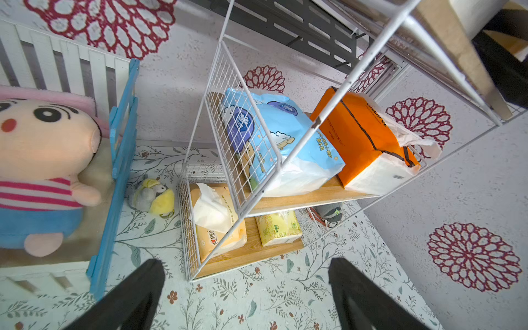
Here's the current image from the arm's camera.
A rope from the camera is just long enough to reach the plush doll. Would it reach the pale green pack at pixel (276, 228) too?
Answer: no
If the orange-and-white pack at pixel (365, 137) were pushed a little toward the left edge of the frame, would it get farther from the centre?
Answer: no
After img = np.fliplr(img), which side of the orange-and-white pack at pixel (365, 137) is the cream-yellow pack at pixel (216, 225) on, left or right?
Answer: right
With a dark bar growing down from the image's top, would the plush doll stay uncovered longer than the cream-yellow pack at pixel (216, 225)?
Answer: no
Which is nearer to bumping into the bottom border of the picture: the orange-and-white pack at pixel (365, 137) or the pale green pack at pixel (276, 228)?
Answer: the pale green pack
Would the NumPy slice img[:, :img.shape[1] // 2] include the plush doll?
Answer: yes
